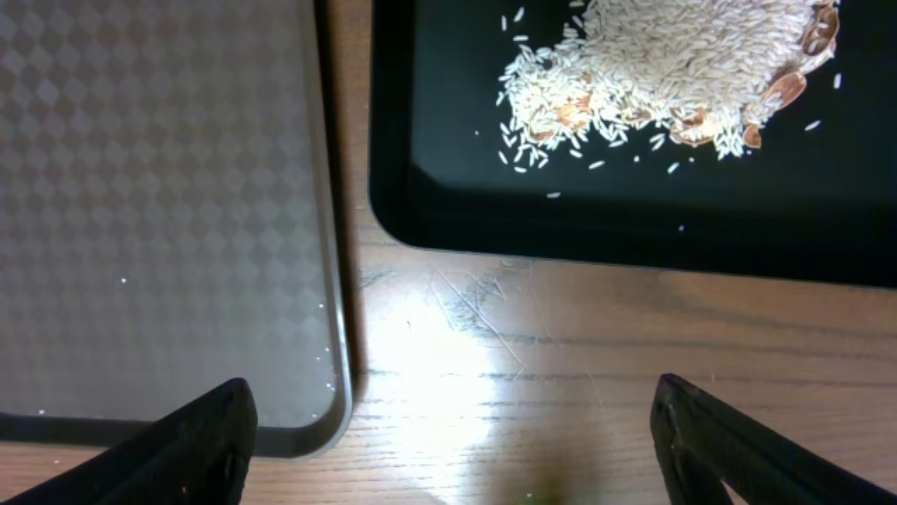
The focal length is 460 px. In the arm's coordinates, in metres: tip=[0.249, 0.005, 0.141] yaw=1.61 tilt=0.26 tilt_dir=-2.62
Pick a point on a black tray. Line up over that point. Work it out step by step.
Black tray: pixel (782, 212)
Going straight down, the gripper lands at: (481, 260)
Gap right in the image ≈ 0.144 m
Gap up in the image ≈ 0.028 m
Image right, in the arm's axes = (cos(yaw), sin(yaw)) = (cos(1.61), sin(1.61)) = (-0.039, 0.999)
Image up, in the arm's axes = (-sin(yaw), cos(yaw)) = (-0.999, -0.039)
Move = gap right × image right + gap up × image up = 0.144 × (-0.039, 0.999) + 0.028 × (-0.999, -0.039) = (-0.034, 0.143) m
New position = tip + move = (0.249, 0.005) + (-0.034, 0.143) = (0.215, 0.148) m
Distance to move = √((-0.034)² + 0.143²) = 0.147 m
Lined up already (within 0.02 m)? 0.147 ≥ 0.02, so no
